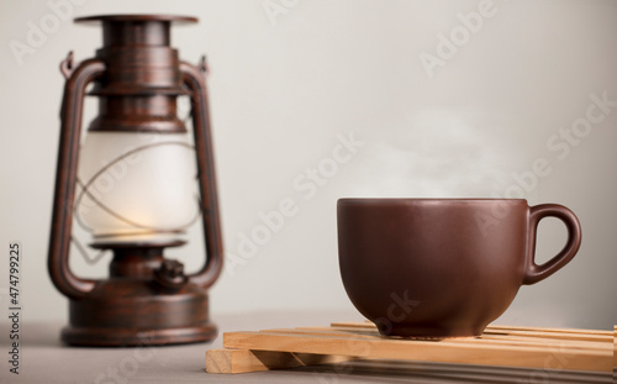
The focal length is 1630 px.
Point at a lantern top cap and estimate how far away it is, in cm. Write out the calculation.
Location: (138, 19)
Endpoints: (75, 19), (198, 19)
Apparent size = 198 - 75 = 123 px
Actual size ≈ 8.3 cm
Depth = focal length × actual size / apparent size = 1630 × 8.3 / 123 = 110.0 cm
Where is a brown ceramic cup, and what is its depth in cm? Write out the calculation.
Location: (443, 261)
Endpoints: (342, 271), (579, 246)
Apparent size = √((579 - 342)² + (271 - 246)²) = 238 px
Actual size ≈ 12.2 cm
Depth = focal length × actual size / apparent size = 1630 × 12.2 / 238 = 83.6 cm
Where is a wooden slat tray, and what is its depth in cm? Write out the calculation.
Location: (402, 348)
Endpoints: (206, 352), (613, 348)
Apparent size = √((613 - 206)² + (352 - 348)²) = 407 px
Actual size ≈ 21.0 cm
Depth = focal length × actual size / apparent size = 1630 × 21.0 / 407 = 84.1 cm
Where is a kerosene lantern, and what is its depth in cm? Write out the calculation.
Location: (135, 188)
Endpoints: (132, 15), (137, 343)
Apparent size = √((137 - 132)² + (343 - 15)²) = 328 px
Actual size ≈ 22.1 cm
Depth = focal length × actual size / apparent size = 1630 × 22.1 / 328 = 109.8 cm
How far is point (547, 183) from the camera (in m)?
1.408
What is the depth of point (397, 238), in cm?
82.9
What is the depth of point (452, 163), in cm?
139.5
